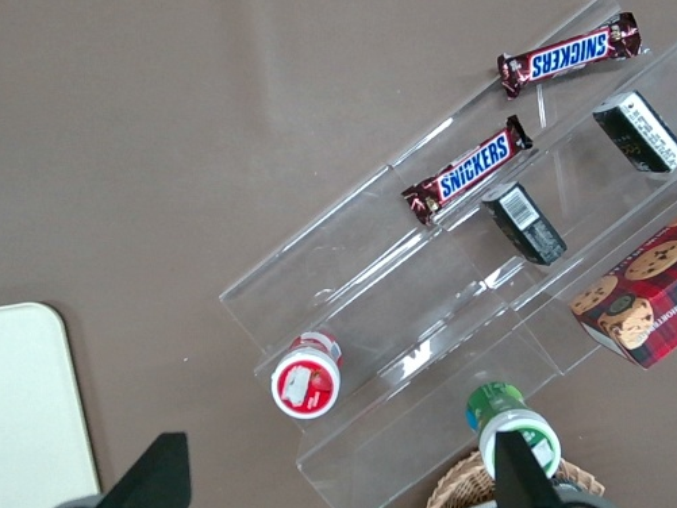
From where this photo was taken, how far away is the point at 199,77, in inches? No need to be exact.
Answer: 23 in
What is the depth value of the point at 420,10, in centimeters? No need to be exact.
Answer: 56 cm
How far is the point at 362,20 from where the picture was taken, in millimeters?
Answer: 561 mm
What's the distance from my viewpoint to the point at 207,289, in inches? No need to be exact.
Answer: 23 in
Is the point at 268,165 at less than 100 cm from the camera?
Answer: yes
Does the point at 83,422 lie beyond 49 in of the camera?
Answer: no
